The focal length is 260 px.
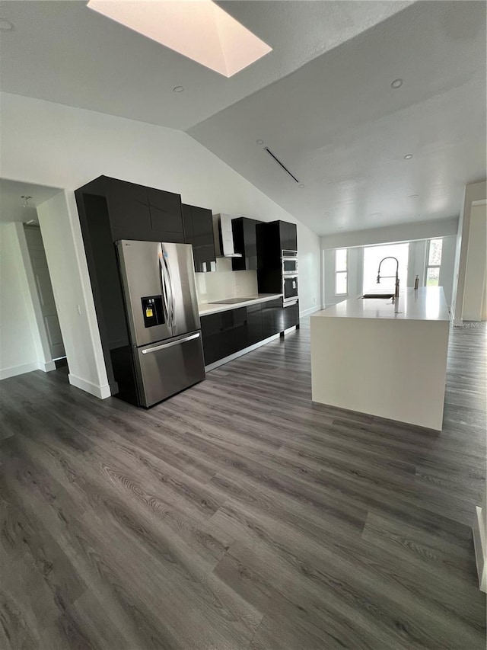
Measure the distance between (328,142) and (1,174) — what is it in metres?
3.80

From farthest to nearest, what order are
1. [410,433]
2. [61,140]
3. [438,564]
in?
[61,140], [410,433], [438,564]

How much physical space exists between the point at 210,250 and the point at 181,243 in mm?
960

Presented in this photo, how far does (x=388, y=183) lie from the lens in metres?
4.75

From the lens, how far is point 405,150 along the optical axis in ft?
12.3

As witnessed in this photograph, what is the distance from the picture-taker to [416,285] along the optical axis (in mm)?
3893

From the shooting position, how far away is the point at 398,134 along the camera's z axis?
3432 mm

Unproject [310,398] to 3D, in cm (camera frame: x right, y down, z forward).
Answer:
(72, 79, 281)

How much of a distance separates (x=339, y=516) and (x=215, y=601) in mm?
749

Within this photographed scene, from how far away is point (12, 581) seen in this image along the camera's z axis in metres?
1.25

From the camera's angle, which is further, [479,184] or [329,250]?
[329,250]

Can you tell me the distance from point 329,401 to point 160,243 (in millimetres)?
2397

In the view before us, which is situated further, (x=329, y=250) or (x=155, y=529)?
(x=329, y=250)

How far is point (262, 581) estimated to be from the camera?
1181 mm

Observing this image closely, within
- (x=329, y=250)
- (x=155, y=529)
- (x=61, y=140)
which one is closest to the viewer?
(x=155, y=529)

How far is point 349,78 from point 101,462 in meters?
4.21

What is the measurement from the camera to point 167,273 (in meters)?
2.86

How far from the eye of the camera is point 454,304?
594 centimetres

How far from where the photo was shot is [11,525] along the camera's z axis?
1548 mm

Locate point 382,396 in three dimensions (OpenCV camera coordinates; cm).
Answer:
(125, 64, 235)

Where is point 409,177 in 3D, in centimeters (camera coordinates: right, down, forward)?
(289, -255, 454)

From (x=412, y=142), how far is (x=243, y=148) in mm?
2358

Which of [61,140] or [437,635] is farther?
[61,140]
